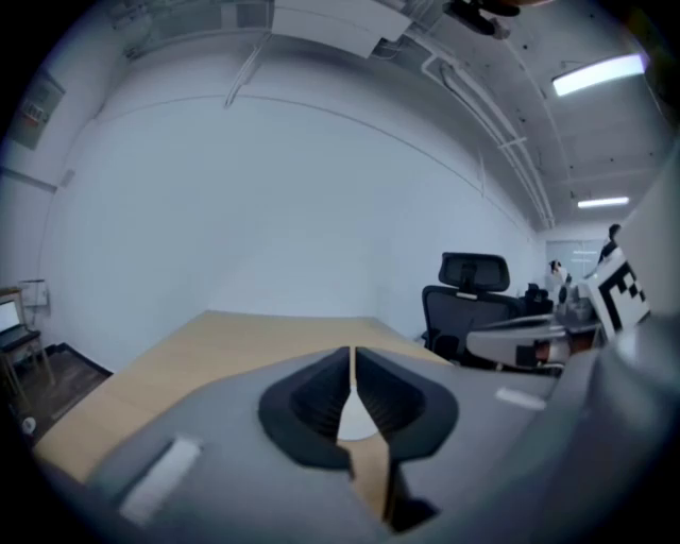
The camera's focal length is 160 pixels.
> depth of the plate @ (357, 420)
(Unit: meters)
Roughly 0.259 m.
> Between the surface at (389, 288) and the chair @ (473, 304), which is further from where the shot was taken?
The surface at (389, 288), it's more distant.
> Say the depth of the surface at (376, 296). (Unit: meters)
The depth is 1.019 m.
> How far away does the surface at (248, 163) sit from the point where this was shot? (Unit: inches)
Roughly 28.0 in from the viewpoint.
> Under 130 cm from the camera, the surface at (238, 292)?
Yes
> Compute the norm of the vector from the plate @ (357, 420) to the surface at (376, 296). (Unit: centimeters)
About 79.4 cm.
